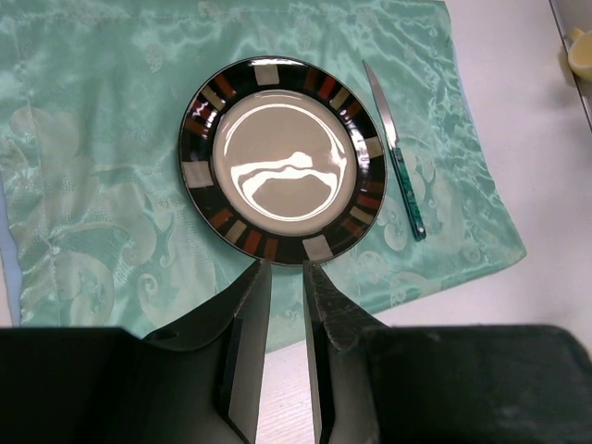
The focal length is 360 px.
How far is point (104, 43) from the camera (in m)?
0.341
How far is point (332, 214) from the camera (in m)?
0.387
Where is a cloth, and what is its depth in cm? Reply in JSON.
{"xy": [102, 76], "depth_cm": 33.6}
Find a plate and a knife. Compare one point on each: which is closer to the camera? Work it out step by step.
Plate: pixel (282, 153), depth ~ 38.3 cm
Knife: pixel (403, 179), depth ~ 43.5 cm
Compare the depths: 38.3 < 43.5
Answer: plate
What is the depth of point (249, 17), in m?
0.391
